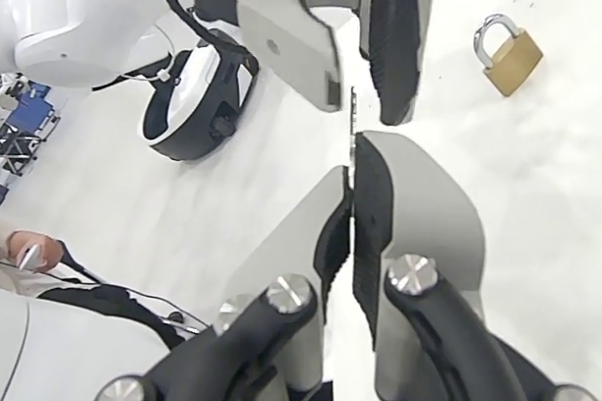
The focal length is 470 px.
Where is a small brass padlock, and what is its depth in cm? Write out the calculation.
Location: (514, 59)
Opposite edges: (484, 69), (526, 32)
Span in pixels = √((526 − 484)² + (69 − 32)²) = 56 px
Physical span ≈ 4.1 cm
Depth = focal length × physical span ÷ span in pixels = 470 × 4.1 ÷ 56 = 34.4 cm
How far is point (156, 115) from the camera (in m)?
2.21
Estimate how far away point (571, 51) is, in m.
0.35
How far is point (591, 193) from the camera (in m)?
0.28
